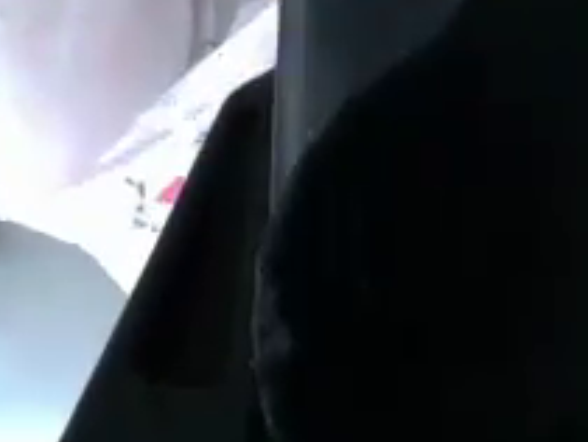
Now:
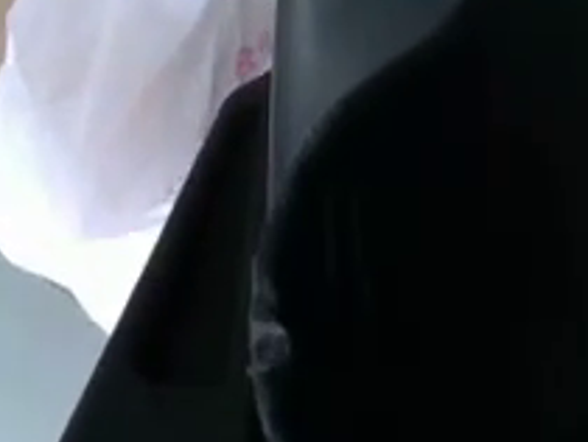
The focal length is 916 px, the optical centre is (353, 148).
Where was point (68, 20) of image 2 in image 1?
out of view
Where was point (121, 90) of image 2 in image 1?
[102, 18]
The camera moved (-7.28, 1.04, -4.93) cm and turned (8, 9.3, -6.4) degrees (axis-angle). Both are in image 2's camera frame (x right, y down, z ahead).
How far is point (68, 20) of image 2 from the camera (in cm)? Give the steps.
Match in image 1: out of view, so can't triangulate
Depth by eye ≈ 49.7 cm
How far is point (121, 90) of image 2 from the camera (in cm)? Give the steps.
Match in image 1: (102, 18)
Lens distortion: small
Without the rotation = (102, 18) rotated by (-8, -9.3, 6.4) degrees = (-52, 106)
Parallax in x = -52 - 121 = -173 px
Pixels from centre = -52 - 353 = -405 px
Depth = (focal length * move right - pixels from centre * move ahead) / parallax = (916 * (-7.28) - (-405) * (-4.93)) / (-173) = (-6668.48 - 1996.65) / (-173) = -8665.13 / (-173) = 50.1 cm
